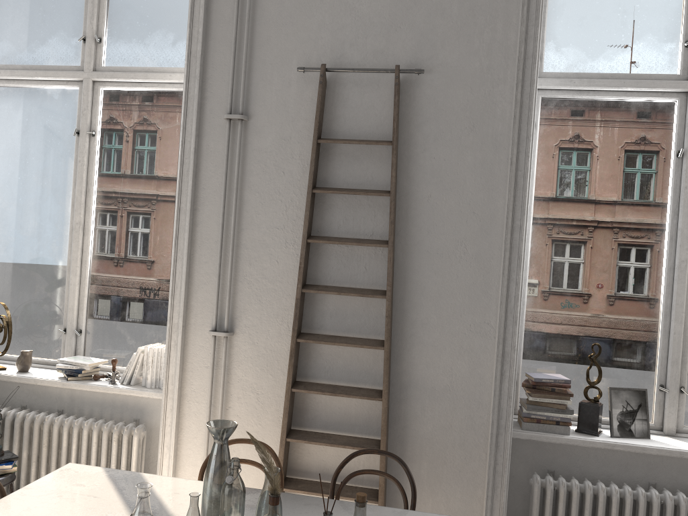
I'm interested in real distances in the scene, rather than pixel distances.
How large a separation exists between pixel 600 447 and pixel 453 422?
795mm

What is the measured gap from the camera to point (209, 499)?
7.05 ft

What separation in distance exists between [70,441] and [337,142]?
7.74 feet

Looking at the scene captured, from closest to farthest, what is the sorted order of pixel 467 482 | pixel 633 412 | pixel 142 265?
pixel 467 482 → pixel 633 412 → pixel 142 265

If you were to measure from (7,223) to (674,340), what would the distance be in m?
4.21

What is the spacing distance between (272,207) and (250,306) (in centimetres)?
54

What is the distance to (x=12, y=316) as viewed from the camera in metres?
4.01

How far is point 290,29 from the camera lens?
125 inches

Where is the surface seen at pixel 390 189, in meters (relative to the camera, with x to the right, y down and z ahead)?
(0.24, -0.38, 3.08)

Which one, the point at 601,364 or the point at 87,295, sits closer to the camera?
the point at 601,364

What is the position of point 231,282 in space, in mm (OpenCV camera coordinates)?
(-601, 104, 3184)

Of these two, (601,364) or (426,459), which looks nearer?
(426,459)

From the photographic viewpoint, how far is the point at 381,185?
308 cm

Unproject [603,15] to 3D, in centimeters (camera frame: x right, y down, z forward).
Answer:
(148, -141, 339)

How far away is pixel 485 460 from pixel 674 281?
146cm

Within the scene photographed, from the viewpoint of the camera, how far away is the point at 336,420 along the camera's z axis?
3117 millimetres

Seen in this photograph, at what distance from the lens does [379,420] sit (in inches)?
121

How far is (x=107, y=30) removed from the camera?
3.90 metres

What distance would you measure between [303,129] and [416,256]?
2.96 ft

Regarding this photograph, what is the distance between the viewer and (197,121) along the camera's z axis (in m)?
3.22

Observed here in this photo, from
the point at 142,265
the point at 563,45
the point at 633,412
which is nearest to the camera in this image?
the point at 633,412

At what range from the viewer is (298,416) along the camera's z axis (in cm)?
315

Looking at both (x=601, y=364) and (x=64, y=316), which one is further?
(x=64, y=316)
